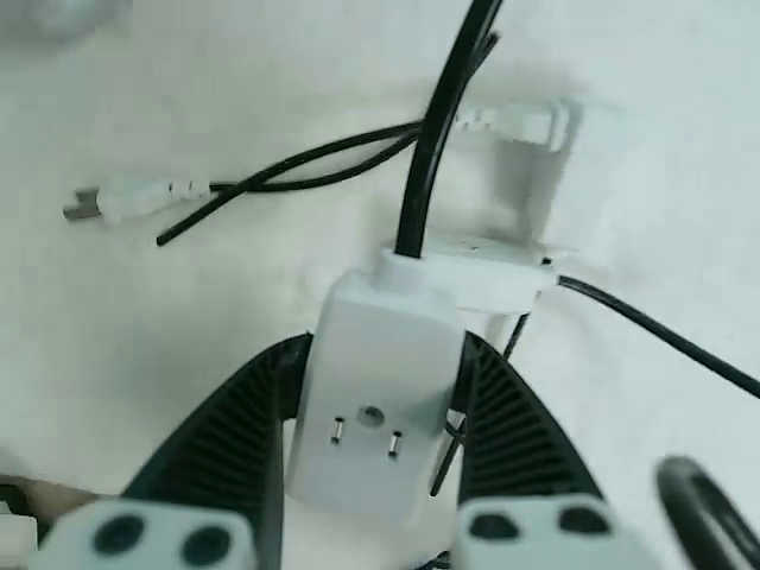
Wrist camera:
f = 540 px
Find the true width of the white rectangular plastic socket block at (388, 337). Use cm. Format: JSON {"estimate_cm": 3.3}
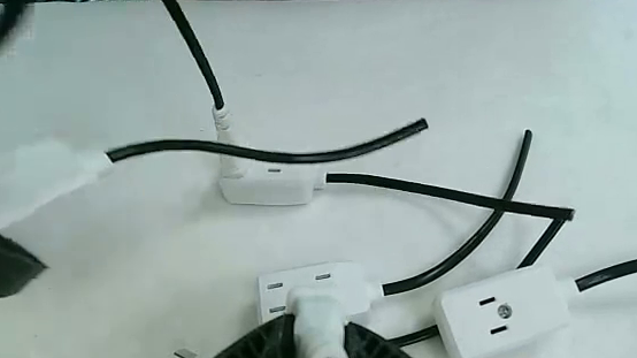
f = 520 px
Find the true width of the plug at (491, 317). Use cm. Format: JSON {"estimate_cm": 2.9}
